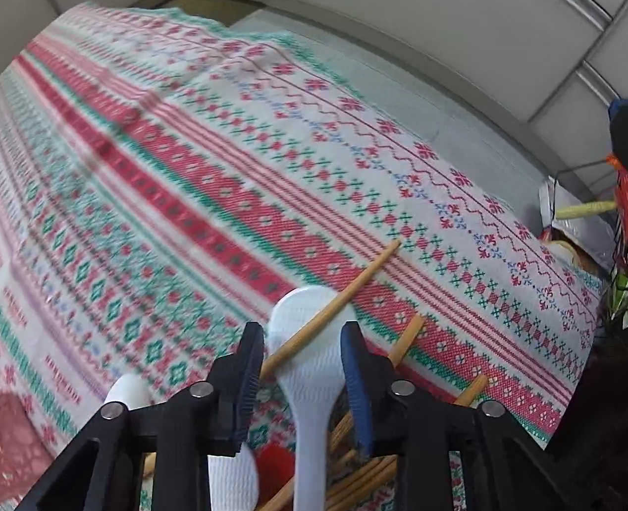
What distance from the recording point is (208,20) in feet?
0.703

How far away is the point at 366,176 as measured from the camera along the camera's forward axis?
17.2 cm

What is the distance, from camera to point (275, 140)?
175 mm

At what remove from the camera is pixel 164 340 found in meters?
0.146

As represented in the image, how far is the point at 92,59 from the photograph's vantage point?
0.659ft

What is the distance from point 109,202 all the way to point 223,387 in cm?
15.1

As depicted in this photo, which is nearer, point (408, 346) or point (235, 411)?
point (235, 411)

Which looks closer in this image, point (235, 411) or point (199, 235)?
point (235, 411)

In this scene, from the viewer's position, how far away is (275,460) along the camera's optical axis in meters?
0.131

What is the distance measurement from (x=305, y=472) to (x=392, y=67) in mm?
756

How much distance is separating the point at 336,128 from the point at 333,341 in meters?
0.126

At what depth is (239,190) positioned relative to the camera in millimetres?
167

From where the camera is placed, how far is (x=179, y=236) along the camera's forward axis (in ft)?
0.521

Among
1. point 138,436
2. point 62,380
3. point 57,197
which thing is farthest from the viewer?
point 57,197

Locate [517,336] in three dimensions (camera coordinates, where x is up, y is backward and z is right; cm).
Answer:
(-5.0, -15.3, 12.6)

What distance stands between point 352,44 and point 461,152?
38.2 cm

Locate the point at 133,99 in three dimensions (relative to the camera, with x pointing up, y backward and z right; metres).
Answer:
(0.116, -0.176, -0.133)

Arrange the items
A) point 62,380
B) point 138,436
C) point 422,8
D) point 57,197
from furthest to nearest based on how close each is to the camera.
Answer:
point 422,8
point 57,197
point 62,380
point 138,436

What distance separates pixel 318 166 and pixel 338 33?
69.8 cm

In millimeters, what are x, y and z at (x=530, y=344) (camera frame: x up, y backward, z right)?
(-56, -152, 138)

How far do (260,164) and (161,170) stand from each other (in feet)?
0.209

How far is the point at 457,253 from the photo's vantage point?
0.538 ft

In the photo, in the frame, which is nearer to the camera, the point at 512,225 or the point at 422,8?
the point at 512,225
